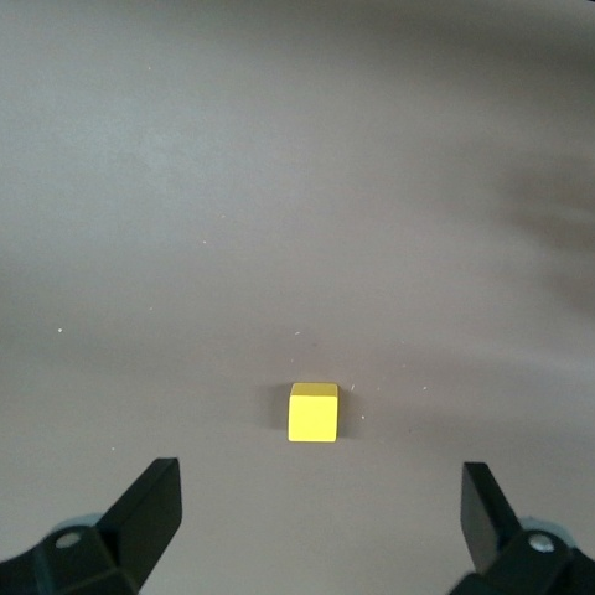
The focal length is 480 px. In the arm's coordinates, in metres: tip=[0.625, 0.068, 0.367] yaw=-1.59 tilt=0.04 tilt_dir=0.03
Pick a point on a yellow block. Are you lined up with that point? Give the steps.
Yellow block: at (312, 413)
Spot straight below the gripper: (345, 326)
Gap right in the image ~ -0.034 m
Gap up in the image ~ -0.082 m
Image right, in the arm's axes = (cos(yaw), sin(yaw)) = (cos(-1.59), sin(-1.59)) = (-0.019, -1.000)
Image up, in the arm's axes = (-sin(yaw), cos(yaw)) = (1.000, -0.019)
Move = gap right * image right + gap up * image up = -0.034 * (-0.019, -1.000) + (-0.082) * (1.000, -0.019) = (-0.081, 0.036) m
New position = tip + move = (0.625, 0.068) + (-0.081, 0.036) = (0.544, 0.104) m
Distance to move = sqrt((-0.081)**2 + 0.036**2) = 0.089 m
Lined up (within 0.02 m)? 0.089 >= 0.02, so no
